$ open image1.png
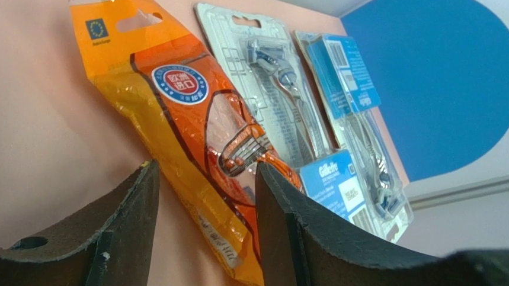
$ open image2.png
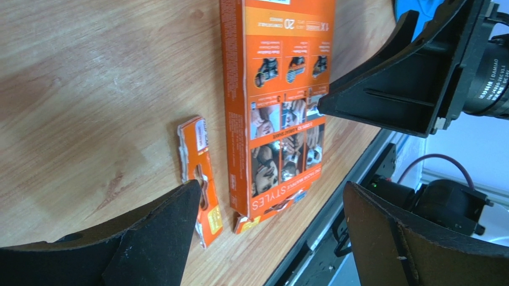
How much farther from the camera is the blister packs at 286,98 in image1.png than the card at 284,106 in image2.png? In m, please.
0.067 metres
